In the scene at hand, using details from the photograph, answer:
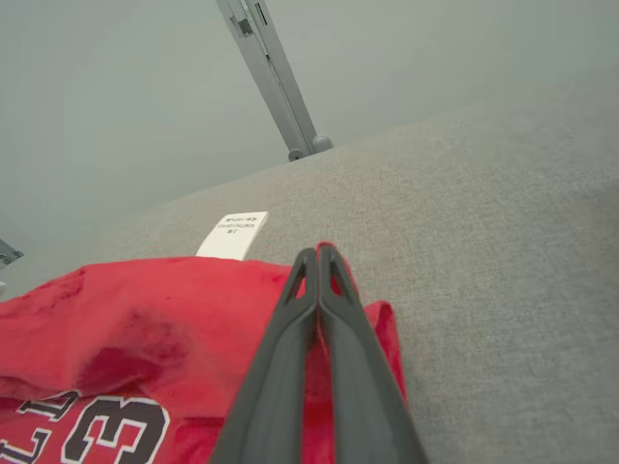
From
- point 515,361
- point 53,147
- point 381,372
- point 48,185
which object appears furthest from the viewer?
point 48,185

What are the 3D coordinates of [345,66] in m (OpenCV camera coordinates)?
(0.067, -0.306, 0.589)

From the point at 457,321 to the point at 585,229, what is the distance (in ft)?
0.306

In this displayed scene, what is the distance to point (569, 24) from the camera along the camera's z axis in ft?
1.684

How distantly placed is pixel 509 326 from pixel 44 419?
309 mm

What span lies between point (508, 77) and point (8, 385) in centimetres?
78.2

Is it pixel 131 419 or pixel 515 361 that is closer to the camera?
pixel 515 361

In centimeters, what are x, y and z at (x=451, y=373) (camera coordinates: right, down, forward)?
(6.7, 6.8, 15.2)

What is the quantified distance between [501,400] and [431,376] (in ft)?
0.098

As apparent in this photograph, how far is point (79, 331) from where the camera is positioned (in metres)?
0.180

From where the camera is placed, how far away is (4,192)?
0.832 m

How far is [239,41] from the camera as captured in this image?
565 mm

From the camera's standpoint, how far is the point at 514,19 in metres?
0.517

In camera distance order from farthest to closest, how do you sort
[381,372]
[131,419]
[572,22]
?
[572,22]
[131,419]
[381,372]

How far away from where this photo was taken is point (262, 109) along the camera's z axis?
645 mm

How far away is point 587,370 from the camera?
0.133 metres

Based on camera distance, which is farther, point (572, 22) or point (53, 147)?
point (53, 147)

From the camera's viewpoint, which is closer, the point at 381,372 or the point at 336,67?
the point at 381,372

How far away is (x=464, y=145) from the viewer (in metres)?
0.278

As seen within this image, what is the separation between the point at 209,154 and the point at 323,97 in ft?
0.934

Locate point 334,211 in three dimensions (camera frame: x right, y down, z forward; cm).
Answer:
(2.1, -1.7, 27.2)

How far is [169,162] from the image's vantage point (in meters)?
0.742

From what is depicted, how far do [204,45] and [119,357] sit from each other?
0.580 meters
